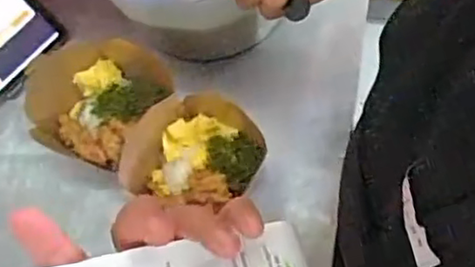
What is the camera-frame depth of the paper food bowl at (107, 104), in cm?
66.6
